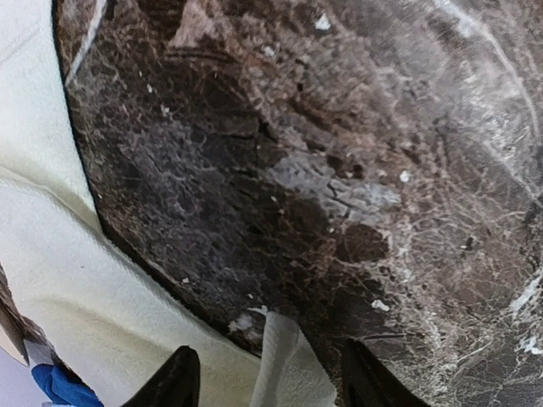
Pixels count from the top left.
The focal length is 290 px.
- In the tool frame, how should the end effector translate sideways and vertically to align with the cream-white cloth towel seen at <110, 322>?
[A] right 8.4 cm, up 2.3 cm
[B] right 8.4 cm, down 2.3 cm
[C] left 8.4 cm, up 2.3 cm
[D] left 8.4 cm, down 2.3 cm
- [D]
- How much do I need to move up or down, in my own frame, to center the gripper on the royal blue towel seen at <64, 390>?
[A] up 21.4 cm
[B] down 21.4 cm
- [B]
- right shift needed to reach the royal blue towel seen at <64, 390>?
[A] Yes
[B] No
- [B]
